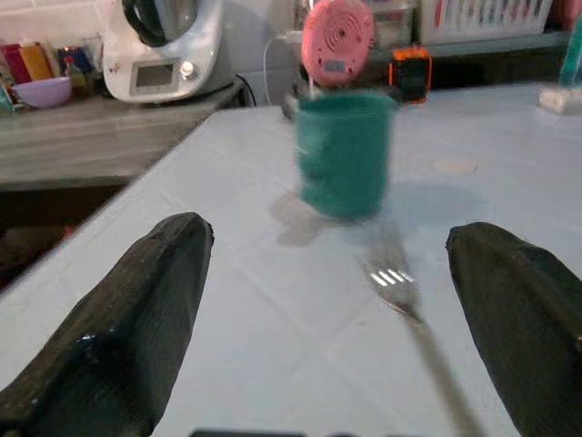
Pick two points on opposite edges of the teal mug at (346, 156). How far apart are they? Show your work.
True size ~ 6.8 cm
Opposite edges: (298, 156), (388, 156)
Apparent size = 388 - 298 = 90 px
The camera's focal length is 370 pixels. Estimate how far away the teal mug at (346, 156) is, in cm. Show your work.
Depth = focal length * true size / apparent size = 370 * 6.8 / 90 = 28.0 cm
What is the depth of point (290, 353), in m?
0.20
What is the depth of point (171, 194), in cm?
40.5
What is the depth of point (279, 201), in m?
0.36
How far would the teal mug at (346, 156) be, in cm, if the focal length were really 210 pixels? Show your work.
Depth = focal length * true size / apparent size = 210 * 6.8 / 90 = 15.9 cm
